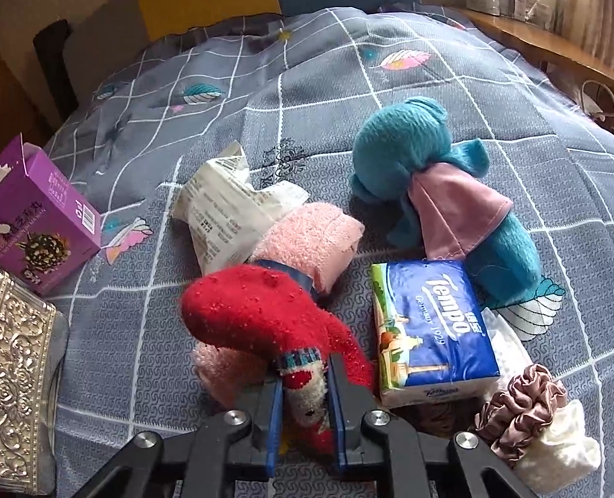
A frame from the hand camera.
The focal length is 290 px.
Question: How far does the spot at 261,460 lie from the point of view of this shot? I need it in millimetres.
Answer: 58 millimetres

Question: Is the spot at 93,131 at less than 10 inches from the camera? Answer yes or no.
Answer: no

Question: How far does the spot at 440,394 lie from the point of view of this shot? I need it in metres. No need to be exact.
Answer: 0.10 metres

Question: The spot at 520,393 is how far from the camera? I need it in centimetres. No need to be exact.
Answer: 9 centimetres

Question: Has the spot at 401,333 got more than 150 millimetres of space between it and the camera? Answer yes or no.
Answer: no

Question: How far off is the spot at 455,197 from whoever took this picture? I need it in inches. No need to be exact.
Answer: 6 inches

